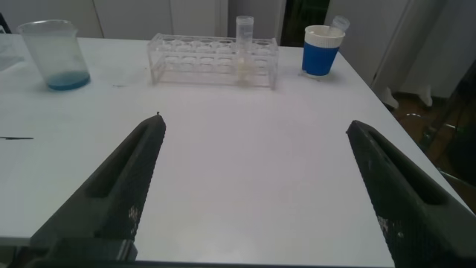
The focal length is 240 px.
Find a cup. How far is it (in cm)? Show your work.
Location: (323, 40)
Edge pixels: (321, 76), (325, 25)
Apparent size = √((325 - 321)² + (76 - 25)²) = 51 px
Actual size ≈ 10.4 cm
Distance = focal length · actual size / apparent size = 240 · 10.4 / 51 = 48.9 cm
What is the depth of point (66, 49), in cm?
40.6
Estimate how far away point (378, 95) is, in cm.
169.2
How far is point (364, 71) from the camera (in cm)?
153.5
